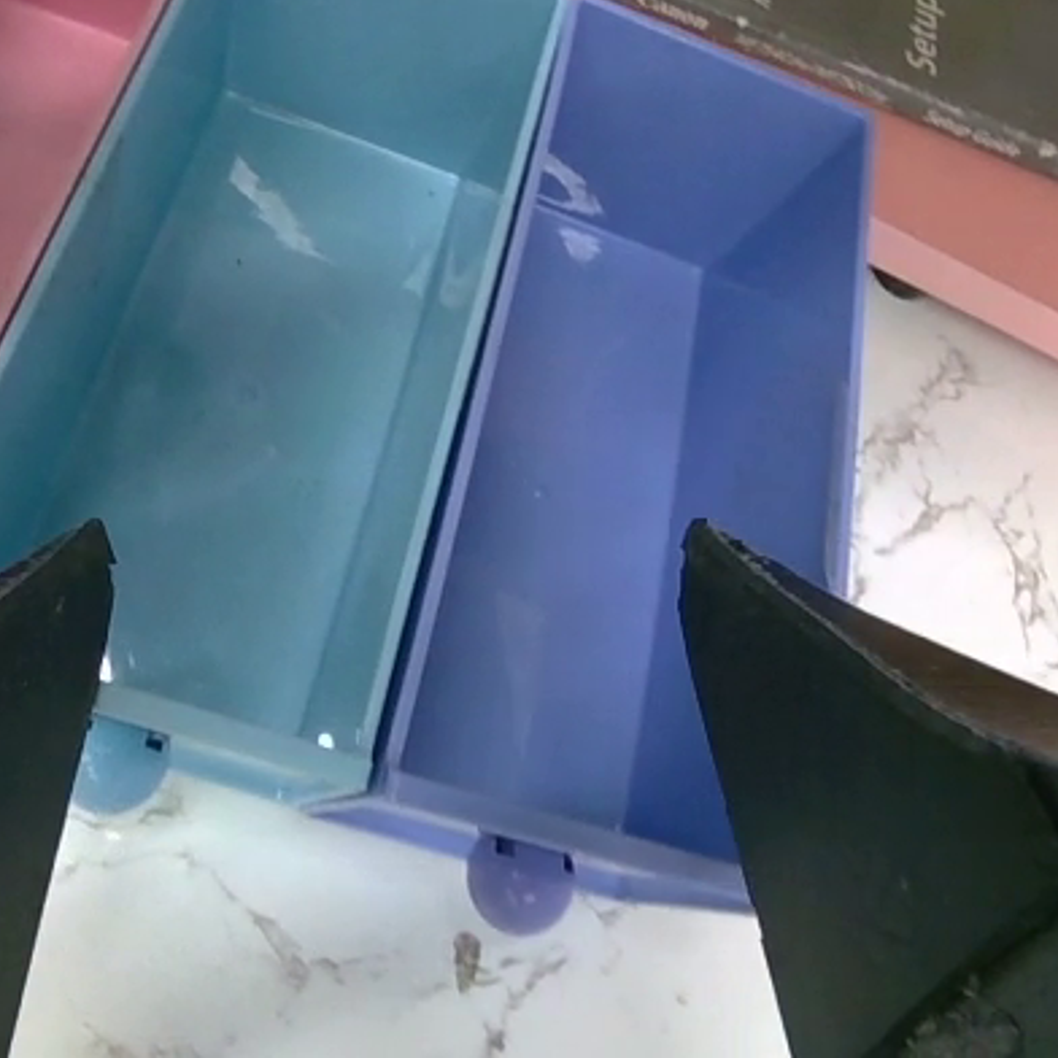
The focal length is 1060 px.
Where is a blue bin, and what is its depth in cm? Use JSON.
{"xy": [670, 357], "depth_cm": 28.1}
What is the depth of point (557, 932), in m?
0.220
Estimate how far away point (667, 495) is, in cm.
26.5
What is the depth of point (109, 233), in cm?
20.7
